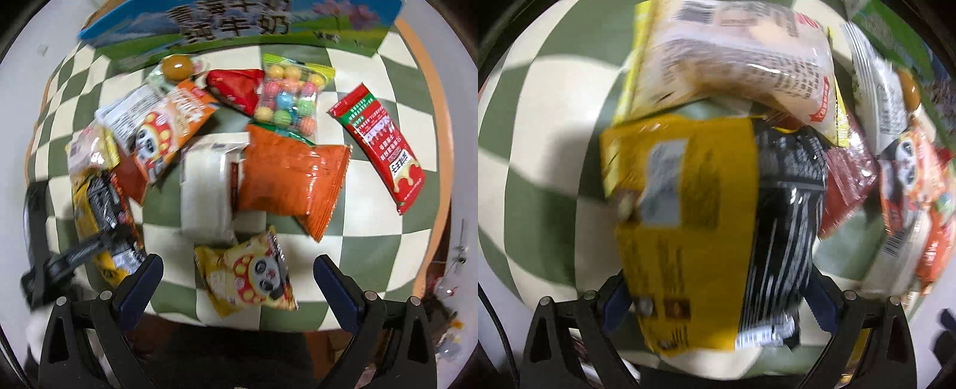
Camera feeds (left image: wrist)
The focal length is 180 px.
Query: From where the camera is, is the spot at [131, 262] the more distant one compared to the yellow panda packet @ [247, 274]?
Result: Yes.
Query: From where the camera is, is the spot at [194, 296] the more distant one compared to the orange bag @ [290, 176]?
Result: Yes.
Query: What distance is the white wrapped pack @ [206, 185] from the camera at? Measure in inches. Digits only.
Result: 6.9
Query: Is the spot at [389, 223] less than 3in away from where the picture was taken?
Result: No.
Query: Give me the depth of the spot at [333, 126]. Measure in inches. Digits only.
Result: 6.2
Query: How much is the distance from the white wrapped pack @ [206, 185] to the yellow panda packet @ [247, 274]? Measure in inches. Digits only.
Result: 3.7
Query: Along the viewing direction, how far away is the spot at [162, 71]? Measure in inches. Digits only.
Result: 6.3
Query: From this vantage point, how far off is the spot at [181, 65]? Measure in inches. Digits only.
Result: 6.2
